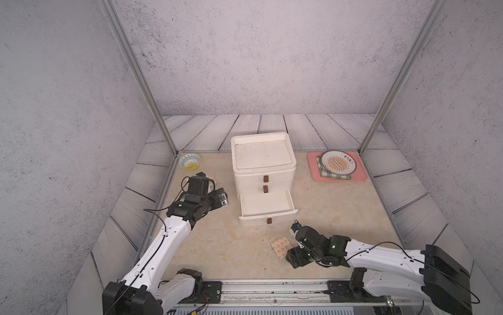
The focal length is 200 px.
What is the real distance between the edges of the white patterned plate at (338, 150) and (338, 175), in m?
0.170
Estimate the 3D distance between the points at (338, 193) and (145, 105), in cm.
107.9
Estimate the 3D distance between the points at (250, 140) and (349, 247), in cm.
60.0
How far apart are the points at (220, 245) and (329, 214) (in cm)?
53.5
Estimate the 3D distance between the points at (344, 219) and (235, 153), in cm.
60.2
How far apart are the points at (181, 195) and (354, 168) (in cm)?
92.7
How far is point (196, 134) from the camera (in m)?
1.186
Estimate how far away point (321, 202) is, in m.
1.005
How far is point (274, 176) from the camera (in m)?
0.849
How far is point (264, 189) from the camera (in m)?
0.910
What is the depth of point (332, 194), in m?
1.042
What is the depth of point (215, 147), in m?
1.266
